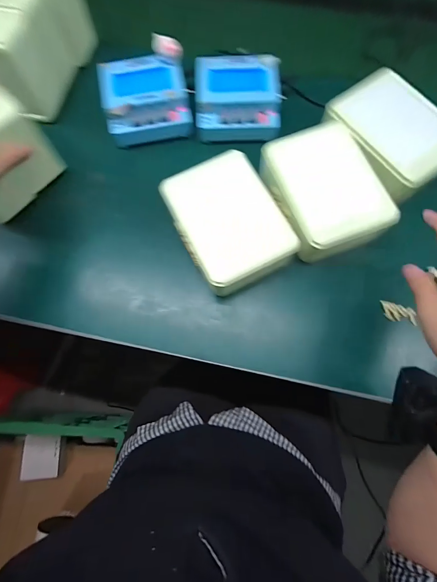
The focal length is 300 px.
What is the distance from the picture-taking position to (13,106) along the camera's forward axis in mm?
311

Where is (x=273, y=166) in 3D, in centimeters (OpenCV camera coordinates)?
(6.3, -14.2, 33.7)

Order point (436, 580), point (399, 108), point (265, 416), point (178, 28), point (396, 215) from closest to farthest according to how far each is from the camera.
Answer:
point (436, 580), point (396, 215), point (399, 108), point (265, 416), point (178, 28)

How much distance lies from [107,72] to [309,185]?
0.296m

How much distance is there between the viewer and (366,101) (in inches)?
14.91

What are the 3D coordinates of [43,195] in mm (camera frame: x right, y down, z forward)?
(-235, -129, 396)

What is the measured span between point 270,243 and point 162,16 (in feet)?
1.913

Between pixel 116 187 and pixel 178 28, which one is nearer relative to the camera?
pixel 116 187

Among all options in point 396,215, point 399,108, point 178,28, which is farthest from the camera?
point 178,28

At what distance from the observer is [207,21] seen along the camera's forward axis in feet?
1.966

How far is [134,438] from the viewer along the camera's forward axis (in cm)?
43.4

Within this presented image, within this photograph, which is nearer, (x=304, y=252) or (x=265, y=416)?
(x=304, y=252)

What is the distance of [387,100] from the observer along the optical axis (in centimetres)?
37.0

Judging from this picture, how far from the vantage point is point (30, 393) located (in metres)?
0.951

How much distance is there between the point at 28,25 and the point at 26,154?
16.0 centimetres

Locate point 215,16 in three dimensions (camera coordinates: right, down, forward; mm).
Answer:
(-6, -553, 594)

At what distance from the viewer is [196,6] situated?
58.1cm

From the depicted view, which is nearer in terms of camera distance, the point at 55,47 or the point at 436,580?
the point at 436,580

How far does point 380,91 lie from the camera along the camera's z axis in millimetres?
372

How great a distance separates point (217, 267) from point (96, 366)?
964 millimetres

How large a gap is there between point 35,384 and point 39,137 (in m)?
0.872

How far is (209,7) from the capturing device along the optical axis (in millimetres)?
584

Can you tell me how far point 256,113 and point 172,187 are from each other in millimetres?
165
